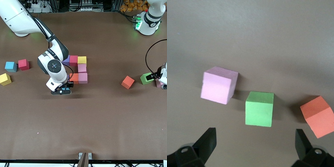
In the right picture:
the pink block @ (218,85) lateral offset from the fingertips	Left by 0.087 m
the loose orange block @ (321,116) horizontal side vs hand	Right
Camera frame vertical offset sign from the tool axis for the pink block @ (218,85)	Up
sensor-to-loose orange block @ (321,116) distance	0.296 m
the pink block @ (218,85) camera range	0.286 m
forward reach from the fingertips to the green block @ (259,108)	0.135 m
